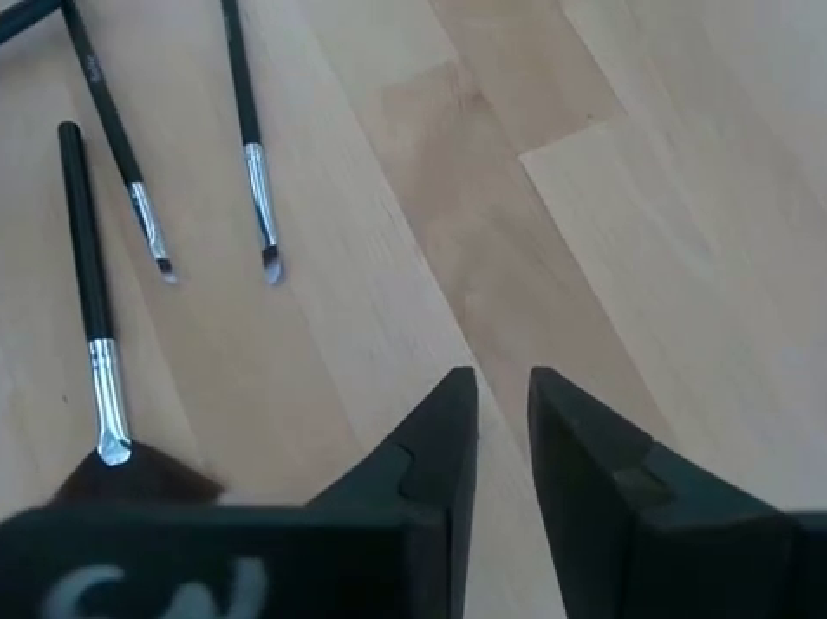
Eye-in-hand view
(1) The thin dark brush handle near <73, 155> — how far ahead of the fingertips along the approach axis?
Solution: 0.110 metres.
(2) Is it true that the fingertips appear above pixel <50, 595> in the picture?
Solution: Yes.
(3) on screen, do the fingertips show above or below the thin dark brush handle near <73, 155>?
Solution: Below.
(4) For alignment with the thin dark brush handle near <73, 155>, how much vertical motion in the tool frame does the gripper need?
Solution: Up 0.038 metres.
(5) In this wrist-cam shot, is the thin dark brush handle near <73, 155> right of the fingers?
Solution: No.
